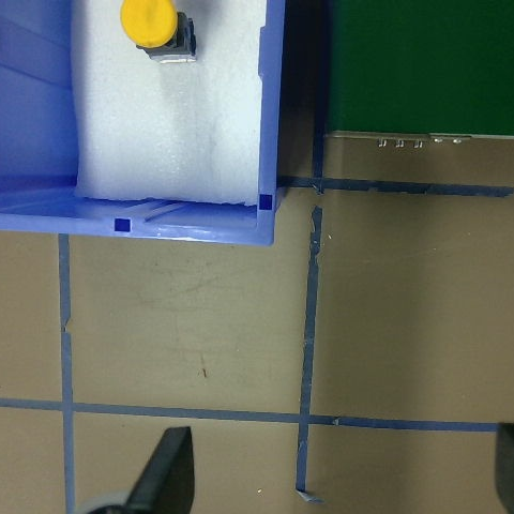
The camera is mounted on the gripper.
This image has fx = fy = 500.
you're the gripper. is the yellow cap at x=150, y=20 less than 20 cm from your fingertips?
A. Yes B. No
-> B.
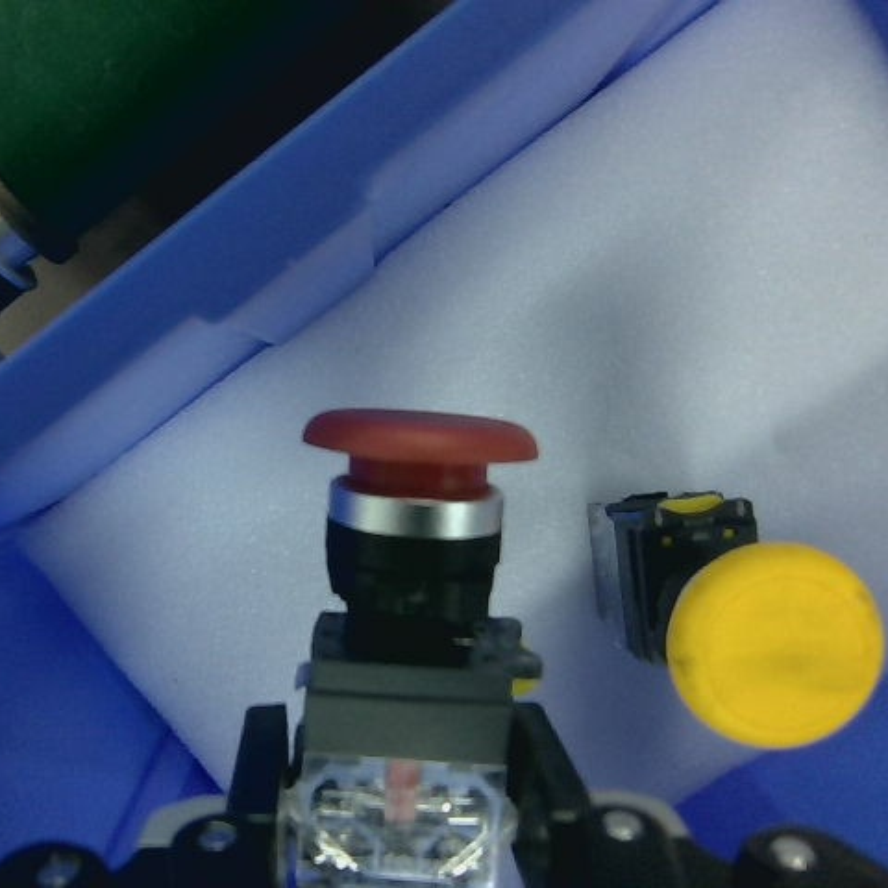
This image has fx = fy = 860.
you're the gripper. is the yellow cap at x=776, y=637 less than 4 cm from your fingertips?
A. Yes B. No
-> B.
